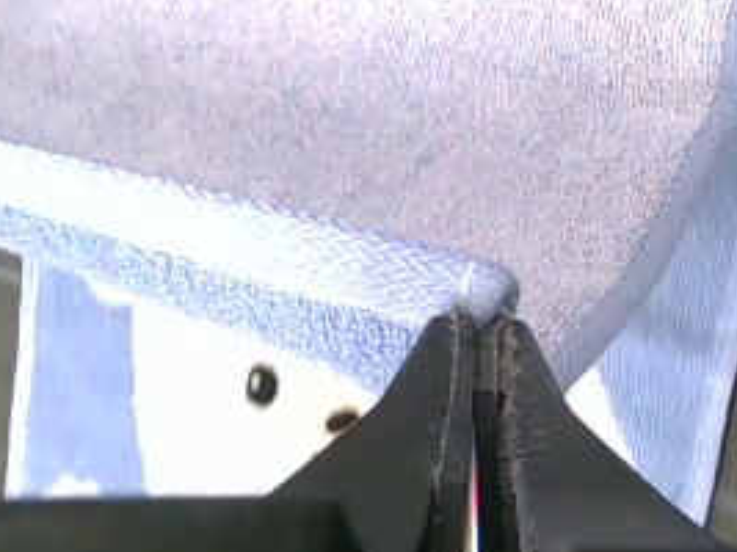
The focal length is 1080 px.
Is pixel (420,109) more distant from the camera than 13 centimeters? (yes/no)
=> Yes
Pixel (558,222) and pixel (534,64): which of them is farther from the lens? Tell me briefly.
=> Comparing pixel (558,222) with pixel (534,64), the object at greater depth is pixel (534,64).
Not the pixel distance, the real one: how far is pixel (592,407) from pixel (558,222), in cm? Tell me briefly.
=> Taking depth into account, pixel (592,407) and pixel (558,222) are 7 centimeters apart.
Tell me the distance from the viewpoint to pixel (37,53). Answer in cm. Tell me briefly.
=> The depth of pixel (37,53) is 33 centimeters.
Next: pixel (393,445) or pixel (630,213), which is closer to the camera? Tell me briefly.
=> Between pixel (393,445) and pixel (630,213), the one closer to the camera is pixel (393,445).
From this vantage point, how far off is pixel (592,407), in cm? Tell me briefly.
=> The camera sees pixel (592,407) at a depth of 27 centimeters.
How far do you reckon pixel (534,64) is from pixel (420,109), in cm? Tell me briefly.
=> Taking depth into account, pixel (534,64) and pixel (420,109) are 3 centimeters apart.
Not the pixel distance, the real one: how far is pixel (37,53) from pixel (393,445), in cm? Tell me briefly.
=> The vector from pixel (37,53) to pixel (393,445) has a length of 27 centimeters.
